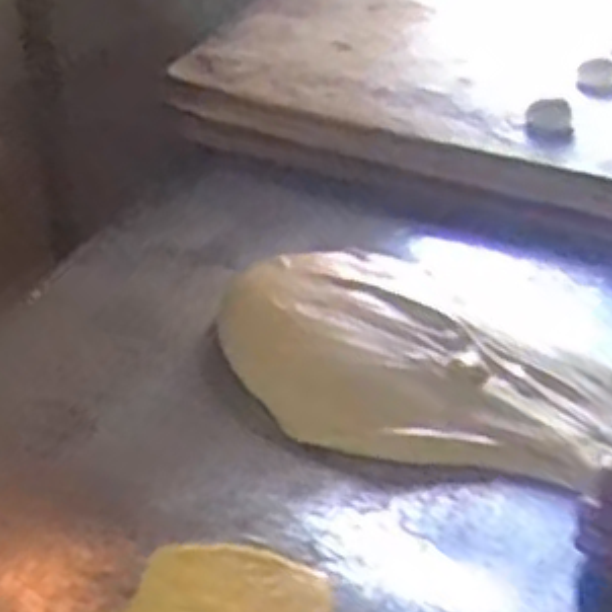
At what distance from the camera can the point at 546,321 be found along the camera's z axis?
0.95m

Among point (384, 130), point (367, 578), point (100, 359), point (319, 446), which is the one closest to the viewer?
point (367, 578)

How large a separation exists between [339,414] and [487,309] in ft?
0.54

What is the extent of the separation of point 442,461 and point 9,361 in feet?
1.23

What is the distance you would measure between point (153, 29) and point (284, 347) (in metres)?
0.86

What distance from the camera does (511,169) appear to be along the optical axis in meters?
1.17

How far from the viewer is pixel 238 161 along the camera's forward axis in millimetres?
1297

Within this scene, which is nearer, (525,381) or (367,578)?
(367,578)

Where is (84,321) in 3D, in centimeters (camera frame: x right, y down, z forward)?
(-19.4, 1.4, 105.9)

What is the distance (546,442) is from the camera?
85.9 cm

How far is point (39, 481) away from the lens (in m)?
0.85

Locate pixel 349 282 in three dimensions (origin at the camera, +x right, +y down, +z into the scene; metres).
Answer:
(0.035, -0.018, 0.969)

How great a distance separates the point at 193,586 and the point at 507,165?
58.1 cm

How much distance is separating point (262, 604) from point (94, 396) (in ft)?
0.89

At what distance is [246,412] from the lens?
90.7 cm

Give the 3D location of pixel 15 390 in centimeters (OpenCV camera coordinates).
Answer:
(-22.9, 6.7, 95.1)

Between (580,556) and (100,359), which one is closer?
(580,556)

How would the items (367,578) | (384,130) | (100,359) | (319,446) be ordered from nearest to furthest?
1. (367,578)
2. (319,446)
3. (100,359)
4. (384,130)

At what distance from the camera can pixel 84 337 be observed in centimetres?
103.3

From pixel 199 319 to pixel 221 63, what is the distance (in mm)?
365

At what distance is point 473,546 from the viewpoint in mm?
792

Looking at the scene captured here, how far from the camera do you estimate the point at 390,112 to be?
119.1 centimetres

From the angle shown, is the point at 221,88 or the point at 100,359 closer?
the point at 100,359
